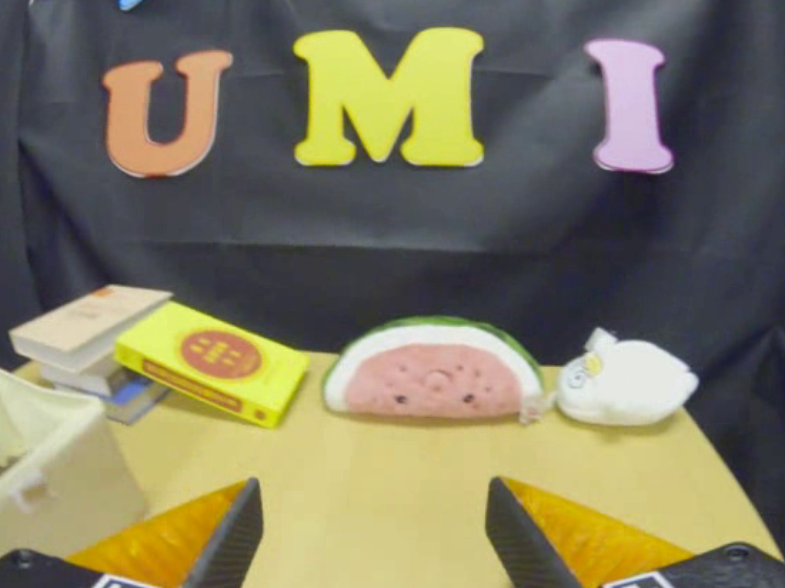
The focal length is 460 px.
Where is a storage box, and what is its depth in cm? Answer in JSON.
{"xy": [64, 500], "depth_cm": 27.4}
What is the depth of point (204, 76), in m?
0.835
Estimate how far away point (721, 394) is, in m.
0.823
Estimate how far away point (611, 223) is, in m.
0.822
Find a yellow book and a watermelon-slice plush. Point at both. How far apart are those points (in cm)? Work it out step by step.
Yellow book: at (223, 364), depth: about 62.4 cm
Watermelon-slice plush: at (433, 364), depth: about 59.3 cm
Difference across the image: about 29.5 cm
Depth difference = 62.4 - 59.3 = 3.1 cm
Total distance = sqrt(difference across the image^2 + depth difference^2) = sqrt(29.5^2 + 3.1^2) = 29.7 cm
